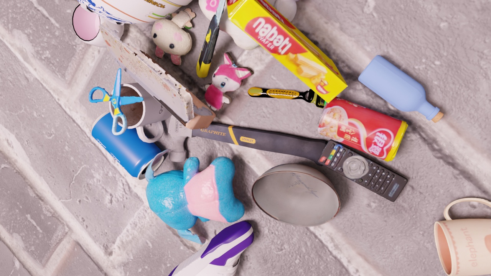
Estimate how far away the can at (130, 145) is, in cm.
73.5
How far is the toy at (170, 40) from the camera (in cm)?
66.5
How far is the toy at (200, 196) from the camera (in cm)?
67.9
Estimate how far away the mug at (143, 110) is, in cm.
69.1
